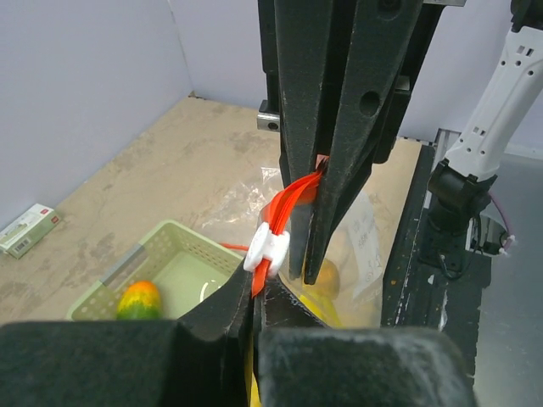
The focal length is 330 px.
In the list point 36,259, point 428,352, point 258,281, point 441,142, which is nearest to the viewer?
point 428,352

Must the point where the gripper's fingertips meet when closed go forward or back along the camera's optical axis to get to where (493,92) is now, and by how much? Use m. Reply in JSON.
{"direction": "forward", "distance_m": 0.272}

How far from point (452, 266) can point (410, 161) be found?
11.05 inches

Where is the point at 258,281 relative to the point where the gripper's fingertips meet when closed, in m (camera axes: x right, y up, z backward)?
(0.002, 0.000, 0.040)

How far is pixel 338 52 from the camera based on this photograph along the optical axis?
12.1cm

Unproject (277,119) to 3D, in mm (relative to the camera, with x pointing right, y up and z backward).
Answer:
(1, 48, -184)

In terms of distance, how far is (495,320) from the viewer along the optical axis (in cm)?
48.3

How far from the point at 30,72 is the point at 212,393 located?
788 mm

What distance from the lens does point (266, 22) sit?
134 mm

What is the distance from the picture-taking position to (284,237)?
122 mm

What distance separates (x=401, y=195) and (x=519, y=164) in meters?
0.276

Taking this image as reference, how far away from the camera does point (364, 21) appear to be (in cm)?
11.0

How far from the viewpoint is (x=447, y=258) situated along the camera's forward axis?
55.6 centimetres

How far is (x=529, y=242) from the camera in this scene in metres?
0.566

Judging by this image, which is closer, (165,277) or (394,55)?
(394,55)

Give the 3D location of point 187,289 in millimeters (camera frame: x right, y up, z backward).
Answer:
(-152, -142, -564)

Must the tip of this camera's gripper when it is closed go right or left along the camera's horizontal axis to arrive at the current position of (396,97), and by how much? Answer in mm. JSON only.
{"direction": "right", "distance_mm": 64}

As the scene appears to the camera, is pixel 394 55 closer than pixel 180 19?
Yes

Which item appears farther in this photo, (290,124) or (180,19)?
(180,19)

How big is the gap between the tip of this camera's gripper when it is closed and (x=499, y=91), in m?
0.429

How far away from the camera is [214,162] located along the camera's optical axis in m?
0.791

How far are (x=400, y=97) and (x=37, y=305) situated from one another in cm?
66.7

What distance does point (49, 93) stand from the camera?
2.183 ft

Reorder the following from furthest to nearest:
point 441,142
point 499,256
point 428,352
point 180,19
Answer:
1. point 180,19
2. point 441,142
3. point 499,256
4. point 428,352

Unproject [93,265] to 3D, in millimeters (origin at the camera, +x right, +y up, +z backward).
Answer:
(-341, -111, -614)

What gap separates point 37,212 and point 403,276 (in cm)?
72.3

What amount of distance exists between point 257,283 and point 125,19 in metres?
0.887
